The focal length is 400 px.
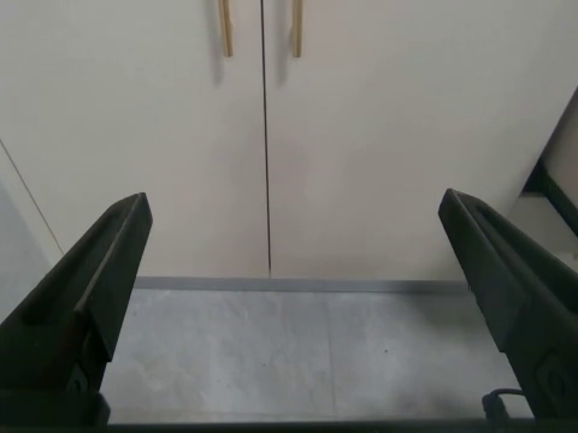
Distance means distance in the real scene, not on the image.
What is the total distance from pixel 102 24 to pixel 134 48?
41 millimetres

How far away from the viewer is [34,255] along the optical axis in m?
0.666

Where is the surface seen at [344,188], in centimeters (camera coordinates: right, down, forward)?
(8.4, -4.4, 61.8)

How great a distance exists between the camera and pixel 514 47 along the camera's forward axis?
48.1cm

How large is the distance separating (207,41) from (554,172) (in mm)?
515

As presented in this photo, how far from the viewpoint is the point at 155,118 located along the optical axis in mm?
526

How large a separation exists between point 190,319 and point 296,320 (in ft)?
0.716

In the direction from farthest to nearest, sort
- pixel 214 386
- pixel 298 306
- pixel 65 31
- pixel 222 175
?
1. pixel 298 306
2. pixel 214 386
3. pixel 222 175
4. pixel 65 31

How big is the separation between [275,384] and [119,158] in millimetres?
474

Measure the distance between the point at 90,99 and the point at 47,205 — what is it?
221mm

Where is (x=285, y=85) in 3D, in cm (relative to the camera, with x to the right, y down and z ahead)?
(-0.5, -16.6, 50.3)

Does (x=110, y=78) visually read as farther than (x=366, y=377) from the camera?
No

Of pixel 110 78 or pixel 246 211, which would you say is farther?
pixel 246 211

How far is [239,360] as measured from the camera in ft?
2.431

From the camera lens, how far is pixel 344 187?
2.021 ft

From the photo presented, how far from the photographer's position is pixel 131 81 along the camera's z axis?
1.606 feet

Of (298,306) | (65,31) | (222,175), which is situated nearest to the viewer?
(65,31)

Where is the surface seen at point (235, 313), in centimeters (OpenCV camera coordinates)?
(-11.4, 20.2, 81.4)

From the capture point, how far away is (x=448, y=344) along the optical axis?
2.569 feet

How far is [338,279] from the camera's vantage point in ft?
2.522

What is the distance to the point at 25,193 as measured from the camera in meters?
0.598

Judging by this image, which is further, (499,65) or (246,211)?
(246,211)

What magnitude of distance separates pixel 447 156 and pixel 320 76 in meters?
0.226
